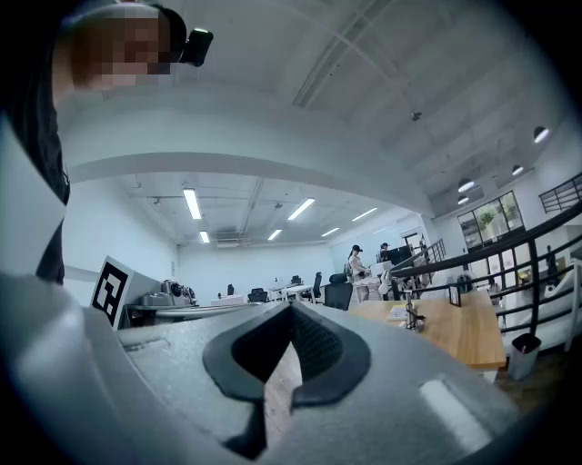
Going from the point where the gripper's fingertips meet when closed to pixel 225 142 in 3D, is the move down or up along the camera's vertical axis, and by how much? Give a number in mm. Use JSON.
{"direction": "up", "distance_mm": 760}

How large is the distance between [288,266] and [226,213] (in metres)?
3.553

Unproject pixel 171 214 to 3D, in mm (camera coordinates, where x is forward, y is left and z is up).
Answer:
(3217, 3548, 502)

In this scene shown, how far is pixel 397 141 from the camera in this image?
2.469 meters

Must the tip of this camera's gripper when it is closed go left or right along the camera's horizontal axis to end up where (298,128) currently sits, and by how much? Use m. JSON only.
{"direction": "right", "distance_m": 0.076}

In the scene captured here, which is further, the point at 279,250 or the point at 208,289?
the point at 279,250

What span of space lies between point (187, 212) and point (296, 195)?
3333 millimetres

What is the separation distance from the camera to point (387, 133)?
2271 millimetres

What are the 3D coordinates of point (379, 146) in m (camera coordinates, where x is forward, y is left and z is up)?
(2.656, -2.091, 2.057)

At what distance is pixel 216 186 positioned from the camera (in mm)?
2768

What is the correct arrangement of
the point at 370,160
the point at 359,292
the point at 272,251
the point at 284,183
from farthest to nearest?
the point at 272,251
the point at 284,183
the point at 359,292
the point at 370,160

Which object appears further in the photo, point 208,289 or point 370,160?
point 208,289

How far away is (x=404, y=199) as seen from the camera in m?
2.400

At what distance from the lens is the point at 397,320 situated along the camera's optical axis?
709 millimetres

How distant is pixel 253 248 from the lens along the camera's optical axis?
5859 mm

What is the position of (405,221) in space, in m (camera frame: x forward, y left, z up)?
(4.530, -4.452, 0.428)

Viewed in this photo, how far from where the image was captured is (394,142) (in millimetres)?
2501

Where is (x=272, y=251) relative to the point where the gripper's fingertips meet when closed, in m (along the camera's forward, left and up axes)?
(6.016, 0.919, -0.822)

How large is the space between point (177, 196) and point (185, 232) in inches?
102.15

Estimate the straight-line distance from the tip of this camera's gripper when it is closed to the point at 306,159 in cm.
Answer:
138.3

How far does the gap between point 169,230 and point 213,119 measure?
4.529 m

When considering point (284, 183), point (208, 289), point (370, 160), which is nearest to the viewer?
point (370, 160)

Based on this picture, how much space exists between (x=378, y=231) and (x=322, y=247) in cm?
279.9

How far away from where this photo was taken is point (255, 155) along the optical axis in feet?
3.249

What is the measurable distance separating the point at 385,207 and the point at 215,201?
604.6 centimetres

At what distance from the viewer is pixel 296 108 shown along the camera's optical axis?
60.86 inches

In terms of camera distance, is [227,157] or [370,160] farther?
[370,160]
